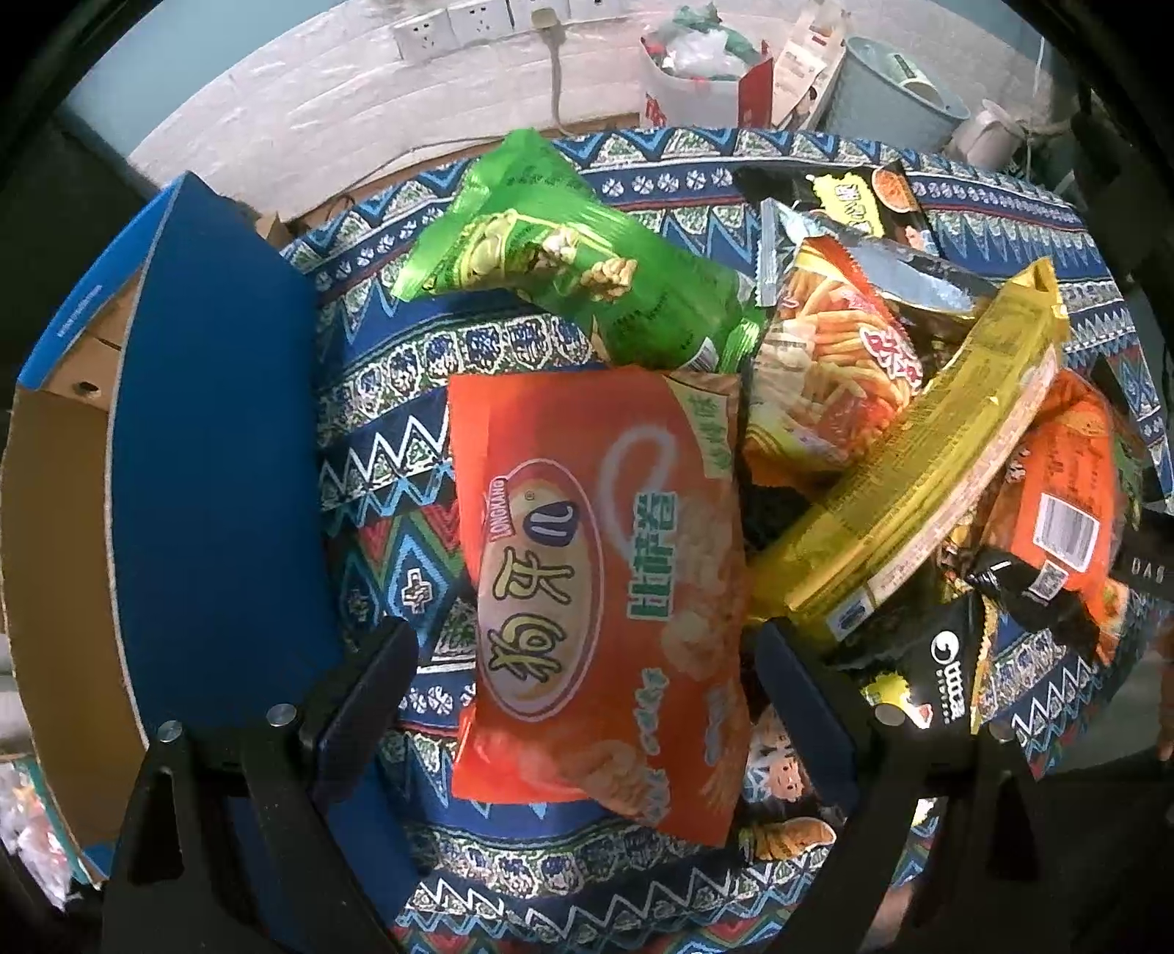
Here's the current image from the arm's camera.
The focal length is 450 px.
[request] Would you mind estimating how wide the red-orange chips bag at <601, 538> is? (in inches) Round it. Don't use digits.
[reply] Three inches.
